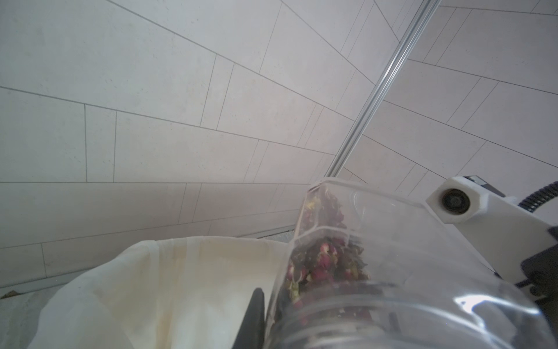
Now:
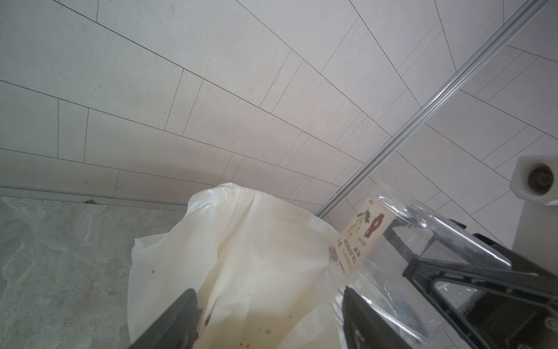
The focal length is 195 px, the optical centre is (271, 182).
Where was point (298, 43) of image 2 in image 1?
[222, 45]
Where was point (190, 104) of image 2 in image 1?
[110, 143]
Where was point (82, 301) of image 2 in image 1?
out of view
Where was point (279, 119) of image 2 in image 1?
[228, 133]
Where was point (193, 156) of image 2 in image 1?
[136, 201]
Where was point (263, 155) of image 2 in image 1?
[222, 177]
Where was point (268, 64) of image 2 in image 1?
[194, 76]
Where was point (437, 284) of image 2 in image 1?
moved
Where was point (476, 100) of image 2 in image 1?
[425, 65]
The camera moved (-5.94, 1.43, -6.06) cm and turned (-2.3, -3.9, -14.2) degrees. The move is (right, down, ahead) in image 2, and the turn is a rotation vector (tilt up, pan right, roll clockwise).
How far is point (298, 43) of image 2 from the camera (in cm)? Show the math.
Same point in image 1: (222, 45)
Lens distortion: small, but non-square pixels can throw off triangulation
Depth by eye ≈ 40.0 cm
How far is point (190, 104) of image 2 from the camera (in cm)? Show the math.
Same point in image 1: (110, 143)
Lens distortion: small
With the camera's turn undone = (110, 143) rotated by (2.3, 3.9, 14.2) degrees = (144, 102)
Disparity in x = 144 − 190 = -46 px
Pixels from centre = 144 − 271 = -127 px
Depth = (focal length × move right − pixels from centre × move ahead) / disparity = (195 × (-5.94) − (-127) × (-6.06)) / (-46) = (-1158.3 − 769.62) / (-46) = -1927.92 / (-46) = 41.9 cm
